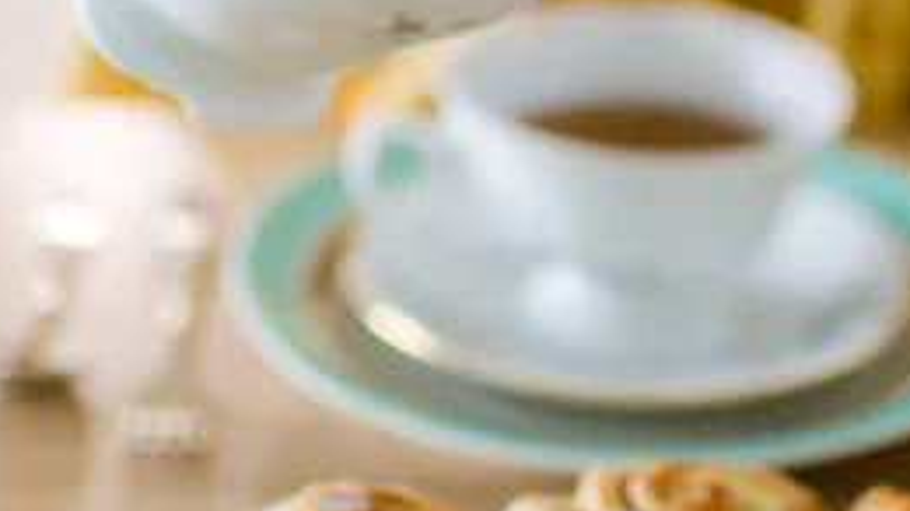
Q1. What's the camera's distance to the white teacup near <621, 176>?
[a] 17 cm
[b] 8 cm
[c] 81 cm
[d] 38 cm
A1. c

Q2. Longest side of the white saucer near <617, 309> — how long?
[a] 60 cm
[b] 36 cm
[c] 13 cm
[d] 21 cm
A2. c

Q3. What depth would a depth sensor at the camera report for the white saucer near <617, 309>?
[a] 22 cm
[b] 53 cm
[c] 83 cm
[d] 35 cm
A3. c

